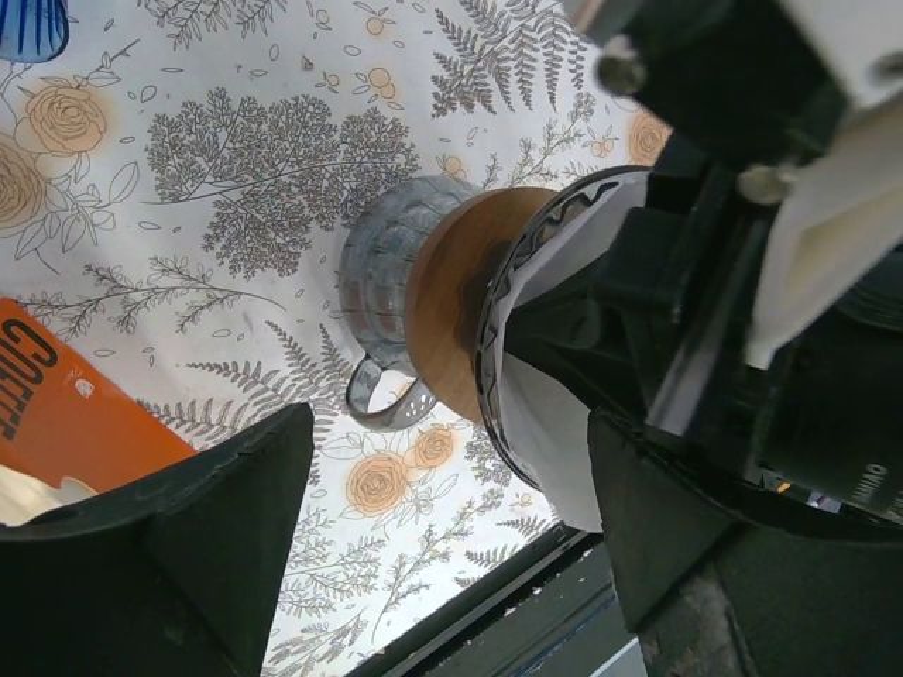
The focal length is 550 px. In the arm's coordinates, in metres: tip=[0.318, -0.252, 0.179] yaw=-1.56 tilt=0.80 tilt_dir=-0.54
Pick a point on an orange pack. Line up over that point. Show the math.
Orange pack: pixel (71, 423)
Spot straight below the gripper: (302, 320)
Offset right in the picture ≈ -0.101 m
Offset up in the picture ≈ -0.025 m
Picture right, in the arm's axes = (cos(yaw), sin(yaw)) = (cos(-1.56), sin(-1.56)) = (0.011, -1.000)
Picture up, in the arm's axes = (-sin(yaw), cos(yaw)) = (1.000, 0.011)
Move = offset right × picture right + offset up × picture up = -0.101 × (0.011, -1.000) + (-0.025) × (1.000, 0.011) = (-0.026, 0.101) m
Target = tip + move = (0.318, -0.252) + (-0.026, 0.101) = (0.292, -0.151) m
Length of the move = √((-0.026)² + 0.101²) = 0.104 m
Already lined up (within 0.02 m)? 0.104 ≥ 0.02, so no
